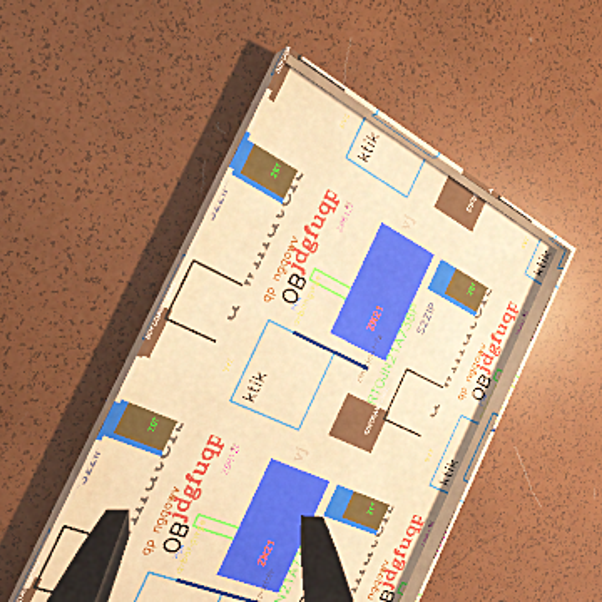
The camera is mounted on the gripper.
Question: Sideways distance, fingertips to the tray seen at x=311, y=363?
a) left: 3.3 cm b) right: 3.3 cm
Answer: b

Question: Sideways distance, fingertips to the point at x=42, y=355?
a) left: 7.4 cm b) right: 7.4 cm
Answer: a

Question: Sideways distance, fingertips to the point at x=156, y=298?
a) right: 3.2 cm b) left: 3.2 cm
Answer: b

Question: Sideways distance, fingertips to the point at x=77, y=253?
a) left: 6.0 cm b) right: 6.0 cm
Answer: a

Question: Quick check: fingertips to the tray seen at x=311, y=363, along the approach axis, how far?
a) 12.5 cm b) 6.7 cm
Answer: a

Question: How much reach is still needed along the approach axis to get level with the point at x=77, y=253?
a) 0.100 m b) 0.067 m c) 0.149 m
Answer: a

